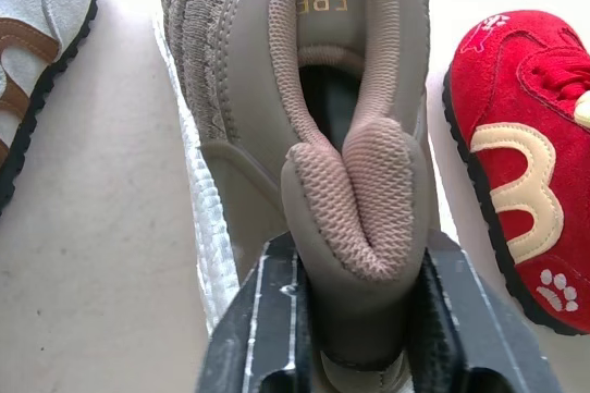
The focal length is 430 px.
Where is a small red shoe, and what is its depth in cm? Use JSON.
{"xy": [563, 169], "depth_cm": 16.0}
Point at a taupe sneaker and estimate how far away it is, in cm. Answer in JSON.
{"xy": [296, 33], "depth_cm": 8.7}
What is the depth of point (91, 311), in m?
0.14
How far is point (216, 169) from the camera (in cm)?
10.5
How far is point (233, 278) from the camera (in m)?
0.11
